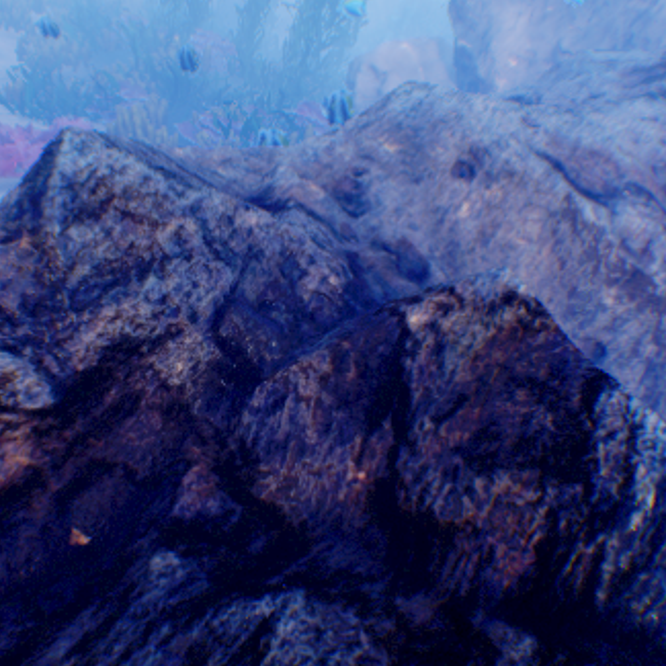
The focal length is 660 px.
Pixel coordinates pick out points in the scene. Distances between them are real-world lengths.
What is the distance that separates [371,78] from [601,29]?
4.95 metres

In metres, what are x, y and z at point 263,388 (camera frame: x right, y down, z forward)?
(-0.42, 0.32, 3.74)

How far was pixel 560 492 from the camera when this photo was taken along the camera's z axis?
2.74 meters

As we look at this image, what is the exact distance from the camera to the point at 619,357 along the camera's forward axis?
236 inches

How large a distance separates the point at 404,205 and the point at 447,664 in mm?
4078

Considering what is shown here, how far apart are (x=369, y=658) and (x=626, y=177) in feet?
18.2

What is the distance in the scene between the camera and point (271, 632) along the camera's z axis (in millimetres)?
2662

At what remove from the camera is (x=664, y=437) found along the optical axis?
2.60 meters

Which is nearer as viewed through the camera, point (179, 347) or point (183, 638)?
point (183, 638)

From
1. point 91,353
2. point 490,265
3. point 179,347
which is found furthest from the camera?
point 490,265

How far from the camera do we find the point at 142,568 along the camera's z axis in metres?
3.10

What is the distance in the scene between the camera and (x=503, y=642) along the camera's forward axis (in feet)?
8.20

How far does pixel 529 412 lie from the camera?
3007 mm

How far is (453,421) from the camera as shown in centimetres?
322

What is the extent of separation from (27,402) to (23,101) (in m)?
13.4

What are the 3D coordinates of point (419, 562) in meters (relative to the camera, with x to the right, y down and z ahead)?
(0.37, 1.03, 3.00)

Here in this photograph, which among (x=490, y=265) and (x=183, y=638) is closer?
(x=183, y=638)

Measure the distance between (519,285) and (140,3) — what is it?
21969 mm

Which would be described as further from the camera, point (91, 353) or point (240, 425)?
point (240, 425)

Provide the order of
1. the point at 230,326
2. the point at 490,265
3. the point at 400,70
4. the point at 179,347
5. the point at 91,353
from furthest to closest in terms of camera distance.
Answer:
the point at 400,70
the point at 490,265
the point at 230,326
the point at 179,347
the point at 91,353

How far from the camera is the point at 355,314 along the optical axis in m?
4.54

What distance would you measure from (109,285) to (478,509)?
222 cm

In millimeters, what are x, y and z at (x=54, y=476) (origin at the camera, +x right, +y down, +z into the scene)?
(-1516, 779, 3355)
